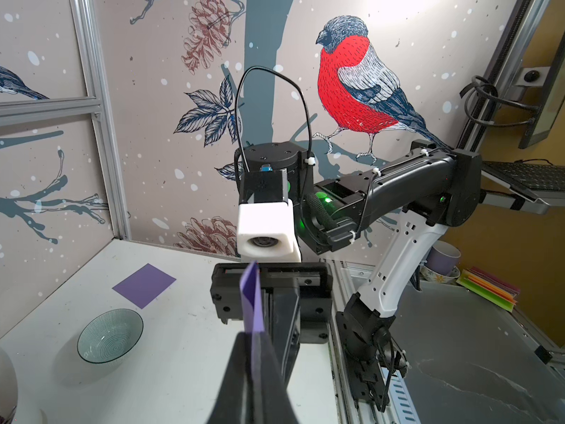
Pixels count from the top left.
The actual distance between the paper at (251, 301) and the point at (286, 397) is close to 0.039 metres.
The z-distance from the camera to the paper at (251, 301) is 0.101 metres.
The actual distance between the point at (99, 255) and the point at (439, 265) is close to 1.079 metres.
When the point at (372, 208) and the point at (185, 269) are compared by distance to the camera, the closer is the point at (372, 208).
